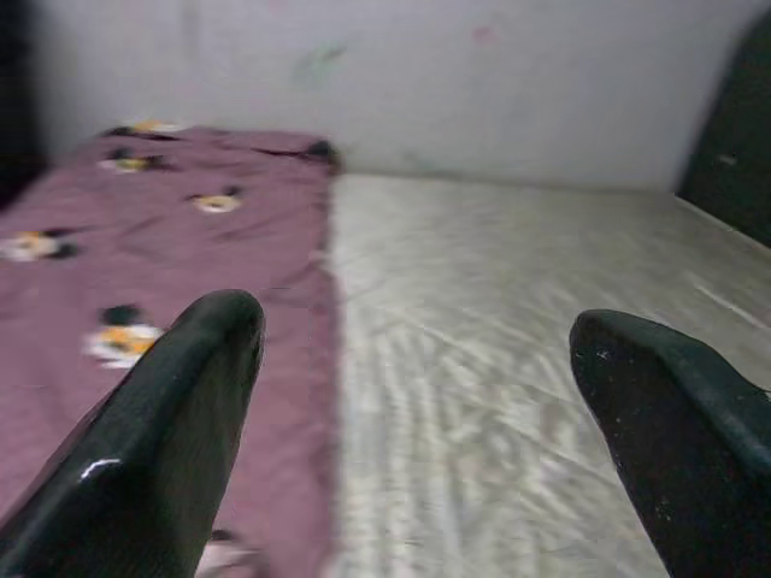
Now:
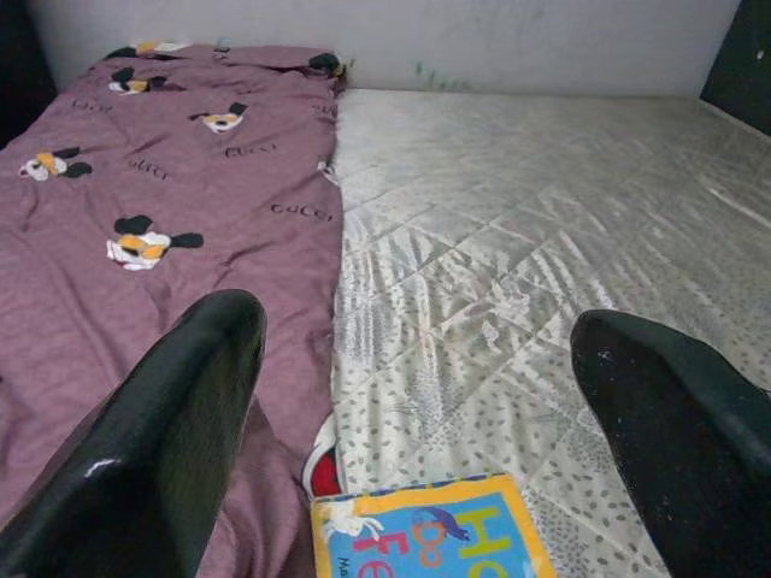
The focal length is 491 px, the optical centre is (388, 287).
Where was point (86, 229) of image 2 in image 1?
[68, 320]
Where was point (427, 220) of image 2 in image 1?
[426, 315]
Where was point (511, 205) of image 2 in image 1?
[508, 299]
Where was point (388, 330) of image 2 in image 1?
[394, 441]
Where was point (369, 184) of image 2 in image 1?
[366, 274]
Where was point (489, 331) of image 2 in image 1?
[500, 444]
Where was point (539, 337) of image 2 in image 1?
[553, 452]
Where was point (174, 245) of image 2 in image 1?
hidden
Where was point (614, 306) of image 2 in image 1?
hidden
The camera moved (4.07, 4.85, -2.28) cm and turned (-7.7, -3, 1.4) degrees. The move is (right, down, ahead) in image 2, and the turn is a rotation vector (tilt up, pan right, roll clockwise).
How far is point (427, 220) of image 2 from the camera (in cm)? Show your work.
Same point in image 1: (426, 315)
Lens distortion: small
Without the rotation = (426, 315) rotated by (7.7, 3, -1.4) degrees = (452, 248)
Shift in y = 248 − 220 = 28 px
Pixels from centre = 248 − 287 = -39 px
Depth = (focal length × move down − pixels from centre × move ahead) ÷ shift = (491 × 4.85 − (-39) × (-2.28)) ÷ 28 = (2381.35 − 88.92) ÷ 28 = 2292.43 ÷ 28 = 81.9 cm
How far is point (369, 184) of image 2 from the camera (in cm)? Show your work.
Same point in image 1: (366, 274)
Lens distortion: small
Without the rotation = (366, 274) rotated by (7.7, 3, -1.4) degrees = (391, 208)
Shift in y = 208 − 184 = 24 px
Pixels from centre = 208 − 287 = -79 px
Depth = (focal length × move down − pixels from centre × move ahead) ÷ shift = (491 × 4.85 − (-79) × (-2.28)) ÷ 24 = (2381.35 − 180.12) ÷ 24 = 2201.23 ÷ 24 = 91.7 cm
